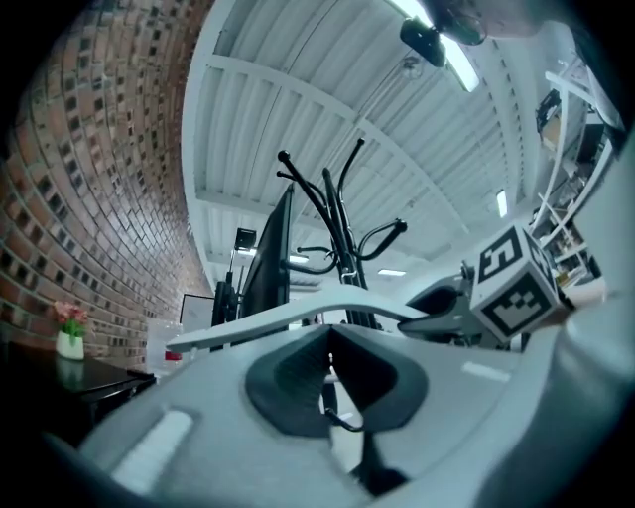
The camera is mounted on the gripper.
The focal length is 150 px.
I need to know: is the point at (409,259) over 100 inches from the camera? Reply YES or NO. YES
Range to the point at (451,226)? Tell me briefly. The point at (451,226) lies at roughly 288.5 centimetres from the camera.
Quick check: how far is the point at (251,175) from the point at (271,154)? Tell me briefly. Going straight from the point at (251,175) to the point at (271,154) covers 34.7 centimetres.
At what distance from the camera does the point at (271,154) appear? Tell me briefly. The distance between the lens and the point at (271,154) is 135.3 centimetres.
